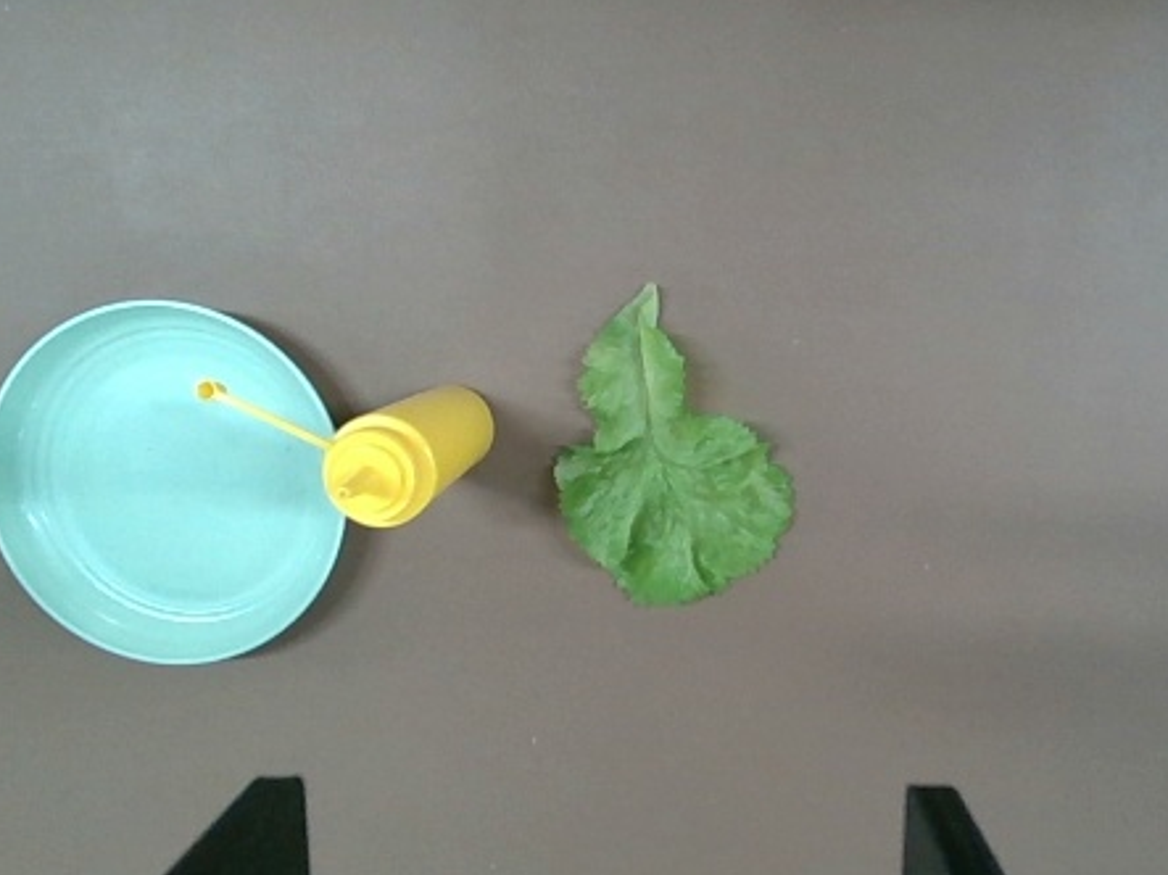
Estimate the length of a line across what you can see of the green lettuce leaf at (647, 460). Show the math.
Actual size ≈ 14.0 cm
Edge pixels: (583, 369), (732, 578)
Apparent size = √((732 − 583)² + (578 − 369)²) = 257 px
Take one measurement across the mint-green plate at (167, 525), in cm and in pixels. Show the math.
Actual size ≈ 19.7 cm
Edge pixels: (136, 301), (184, 661)
Apparent size = √((184 − 136)² + (661 − 301)²) = 363 px
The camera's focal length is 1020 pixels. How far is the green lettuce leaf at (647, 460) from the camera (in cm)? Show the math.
Depth = focal length × actual size ÷ apparent size = 1020 × 14.0 ÷ 257 = 55.6 cm
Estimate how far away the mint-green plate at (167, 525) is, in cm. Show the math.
Depth = focal length × actual size ÷ apparent size = 1020 × 19.7 ÷ 363 = 55.4 cm
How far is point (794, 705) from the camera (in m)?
0.577
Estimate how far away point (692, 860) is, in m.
0.590
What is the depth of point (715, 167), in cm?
53.9
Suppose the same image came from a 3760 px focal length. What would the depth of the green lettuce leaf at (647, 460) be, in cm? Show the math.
Depth = focal length × actual size ÷ apparent size = 3760 × 14.0 ÷ 257 = 204.8 cm
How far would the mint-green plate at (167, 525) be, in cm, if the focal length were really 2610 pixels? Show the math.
Depth = focal length × actual size ÷ apparent size = 2610 × 19.7 ÷ 363 = 141.6 cm
